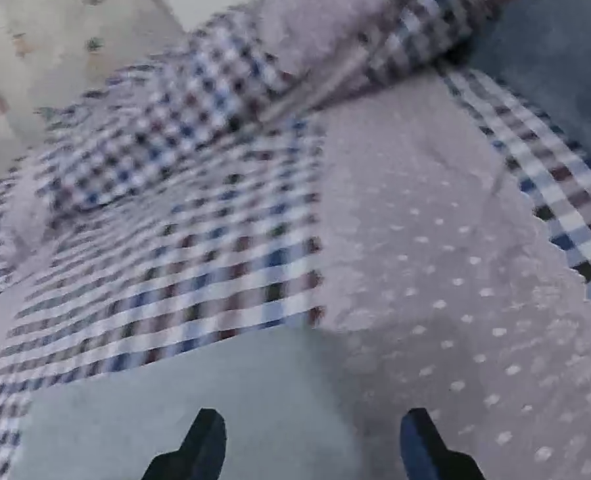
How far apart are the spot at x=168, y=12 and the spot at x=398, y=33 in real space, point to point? 78.8 centimeters
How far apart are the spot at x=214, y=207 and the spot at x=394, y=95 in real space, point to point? 40.3 centimeters
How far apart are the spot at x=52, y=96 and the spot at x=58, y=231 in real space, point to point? 67.2 centimeters
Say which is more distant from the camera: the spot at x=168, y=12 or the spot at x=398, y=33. the spot at x=168, y=12
